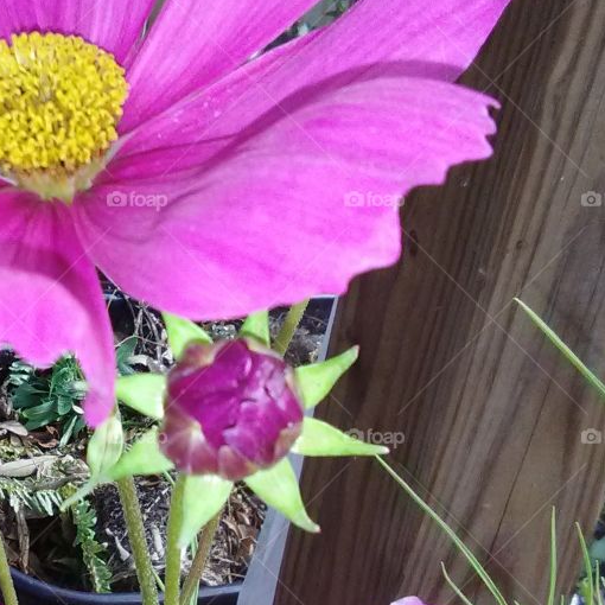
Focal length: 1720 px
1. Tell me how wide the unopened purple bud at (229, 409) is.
1.1 centimetres
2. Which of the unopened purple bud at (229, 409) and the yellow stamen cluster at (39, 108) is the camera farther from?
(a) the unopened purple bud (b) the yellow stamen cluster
b
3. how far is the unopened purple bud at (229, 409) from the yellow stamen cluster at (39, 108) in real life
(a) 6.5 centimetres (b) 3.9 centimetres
b
